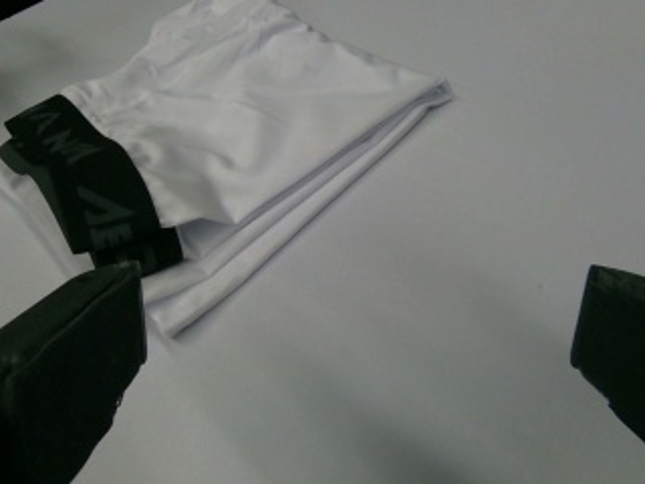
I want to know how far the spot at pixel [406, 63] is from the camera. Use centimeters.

I'd estimate 27.9cm.

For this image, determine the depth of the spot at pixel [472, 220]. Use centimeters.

The camera is 19.4cm from the spot at pixel [472, 220].

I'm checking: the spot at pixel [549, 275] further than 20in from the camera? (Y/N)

N

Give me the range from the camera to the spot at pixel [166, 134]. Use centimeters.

Roughly 27.1cm from the viewpoint.

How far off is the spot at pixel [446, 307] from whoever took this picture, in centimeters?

Close to 17.0cm.

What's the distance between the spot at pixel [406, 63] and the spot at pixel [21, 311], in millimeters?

The distance is about 257mm.

